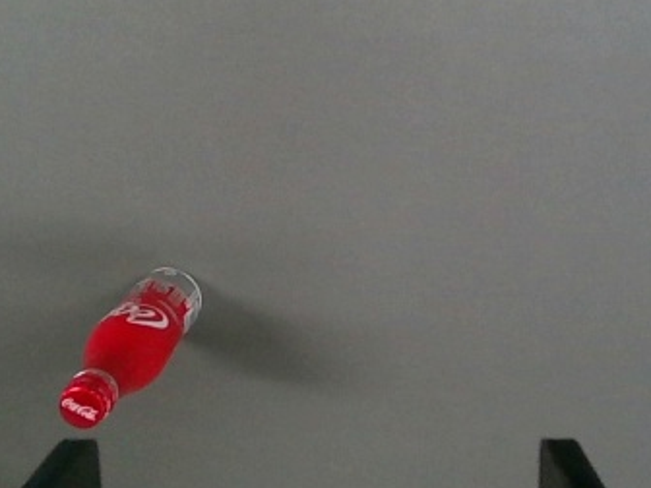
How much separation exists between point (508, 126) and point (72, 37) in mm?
339

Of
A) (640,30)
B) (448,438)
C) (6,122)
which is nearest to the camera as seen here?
(640,30)

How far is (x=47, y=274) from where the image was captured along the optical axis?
0.613m

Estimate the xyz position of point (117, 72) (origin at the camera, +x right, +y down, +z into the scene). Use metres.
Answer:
(-0.158, -0.131, 0.569)

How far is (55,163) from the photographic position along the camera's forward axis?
589mm

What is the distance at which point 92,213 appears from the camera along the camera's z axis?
23.57 inches

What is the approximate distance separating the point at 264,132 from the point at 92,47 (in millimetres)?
145

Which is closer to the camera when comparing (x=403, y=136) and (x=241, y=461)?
(x=403, y=136)

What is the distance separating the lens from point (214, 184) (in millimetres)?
588

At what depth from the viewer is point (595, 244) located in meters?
0.588

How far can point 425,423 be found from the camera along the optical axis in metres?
0.633

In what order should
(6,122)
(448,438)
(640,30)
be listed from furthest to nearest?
(448,438) > (6,122) > (640,30)

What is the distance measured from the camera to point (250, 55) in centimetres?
56.0

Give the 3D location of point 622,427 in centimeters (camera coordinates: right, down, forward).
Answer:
(25.1, 15.4, 62.7)

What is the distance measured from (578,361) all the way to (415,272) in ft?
0.512

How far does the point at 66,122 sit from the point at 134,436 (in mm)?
268

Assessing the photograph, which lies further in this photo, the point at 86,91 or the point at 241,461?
the point at 241,461

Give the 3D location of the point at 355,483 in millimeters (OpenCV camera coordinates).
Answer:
(26, 204, 650)

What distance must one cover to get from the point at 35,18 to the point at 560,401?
517mm

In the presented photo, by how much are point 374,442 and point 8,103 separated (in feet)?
1.319

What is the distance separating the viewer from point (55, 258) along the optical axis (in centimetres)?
61.0

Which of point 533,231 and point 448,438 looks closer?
point 533,231

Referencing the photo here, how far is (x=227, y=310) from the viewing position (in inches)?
24.19
